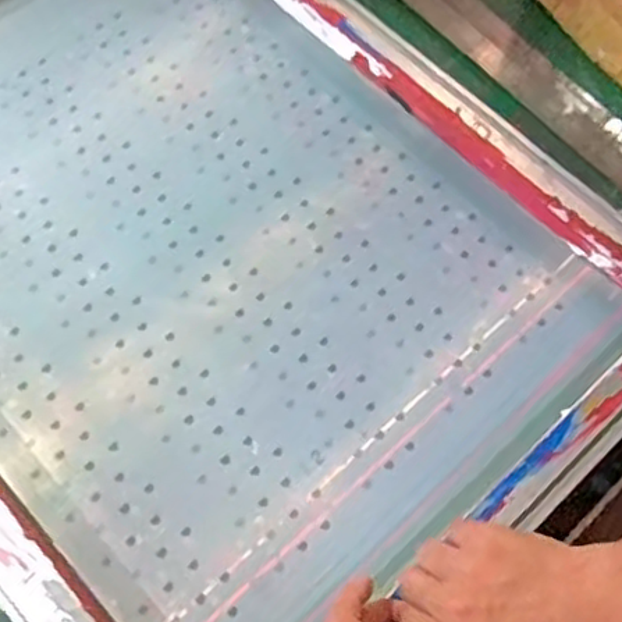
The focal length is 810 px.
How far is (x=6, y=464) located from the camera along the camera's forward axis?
60.9cm

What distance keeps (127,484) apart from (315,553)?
0.15m

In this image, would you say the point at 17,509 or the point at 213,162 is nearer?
the point at 17,509

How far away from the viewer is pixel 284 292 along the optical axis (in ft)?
2.17

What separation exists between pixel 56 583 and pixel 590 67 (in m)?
0.62

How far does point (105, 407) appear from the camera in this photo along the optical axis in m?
0.63

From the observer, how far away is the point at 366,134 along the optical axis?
28.54 inches

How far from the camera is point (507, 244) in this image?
0.67 m

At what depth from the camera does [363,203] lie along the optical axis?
0.70 metres

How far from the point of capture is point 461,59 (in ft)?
2.42

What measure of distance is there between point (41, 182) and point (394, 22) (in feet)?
1.13

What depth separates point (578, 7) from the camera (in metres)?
0.73

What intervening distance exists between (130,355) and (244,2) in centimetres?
36.9

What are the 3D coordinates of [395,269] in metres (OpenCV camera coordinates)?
(0.072, -0.034, 0.670)

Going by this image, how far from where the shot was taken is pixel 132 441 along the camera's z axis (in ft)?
2.01

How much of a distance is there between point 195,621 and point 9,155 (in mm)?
425

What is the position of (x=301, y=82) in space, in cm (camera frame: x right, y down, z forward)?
(-0.6, -20.7, 74.9)

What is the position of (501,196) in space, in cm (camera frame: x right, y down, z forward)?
(16.4, -9.7, 68.3)

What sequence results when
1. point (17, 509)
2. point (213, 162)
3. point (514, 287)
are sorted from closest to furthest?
point (17, 509) → point (514, 287) → point (213, 162)

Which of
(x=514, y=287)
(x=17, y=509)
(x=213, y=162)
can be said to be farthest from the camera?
(x=213, y=162)

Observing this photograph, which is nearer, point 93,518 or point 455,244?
point 93,518

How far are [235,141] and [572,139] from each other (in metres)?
0.30
